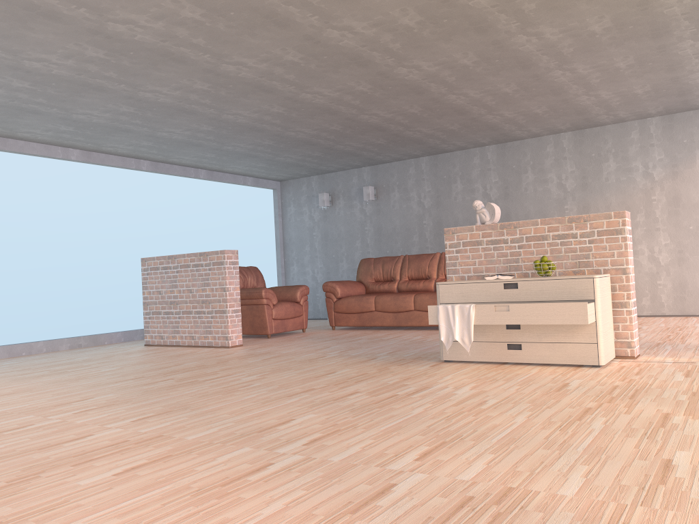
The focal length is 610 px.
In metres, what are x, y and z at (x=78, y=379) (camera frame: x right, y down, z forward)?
(-2.14, 0.92, 4.78)

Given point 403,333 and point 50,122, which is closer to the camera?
point 50,122

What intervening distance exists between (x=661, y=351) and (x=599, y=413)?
216cm

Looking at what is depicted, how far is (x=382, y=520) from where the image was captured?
5.53 ft

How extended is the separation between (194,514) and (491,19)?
3.83 metres

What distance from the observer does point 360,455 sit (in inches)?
91.3

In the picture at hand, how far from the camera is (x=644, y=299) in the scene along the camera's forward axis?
7569mm

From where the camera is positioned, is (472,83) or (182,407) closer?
(182,407)

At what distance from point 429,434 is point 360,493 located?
2.36 feet

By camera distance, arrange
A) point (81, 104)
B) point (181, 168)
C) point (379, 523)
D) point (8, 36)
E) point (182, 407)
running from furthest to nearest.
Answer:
point (181, 168) > point (81, 104) > point (8, 36) > point (182, 407) > point (379, 523)

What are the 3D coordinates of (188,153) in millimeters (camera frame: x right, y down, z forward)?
(-2165, -1457, 8154)

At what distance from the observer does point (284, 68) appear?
16.7ft

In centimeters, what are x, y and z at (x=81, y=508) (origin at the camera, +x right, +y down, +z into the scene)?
(-84, 78, 191)

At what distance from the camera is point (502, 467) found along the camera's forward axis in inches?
82.3

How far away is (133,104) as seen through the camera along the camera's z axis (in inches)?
230

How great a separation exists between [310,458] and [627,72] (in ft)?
16.6

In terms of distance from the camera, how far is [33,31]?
411 cm

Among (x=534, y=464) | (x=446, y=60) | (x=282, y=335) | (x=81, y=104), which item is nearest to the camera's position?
(x=534, y=464)

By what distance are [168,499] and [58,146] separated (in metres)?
6.54

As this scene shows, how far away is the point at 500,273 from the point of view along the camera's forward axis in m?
4.82

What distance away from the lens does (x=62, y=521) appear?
1.81 meters

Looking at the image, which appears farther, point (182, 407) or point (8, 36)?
point (8, 36)

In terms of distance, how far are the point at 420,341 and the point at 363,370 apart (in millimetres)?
1843
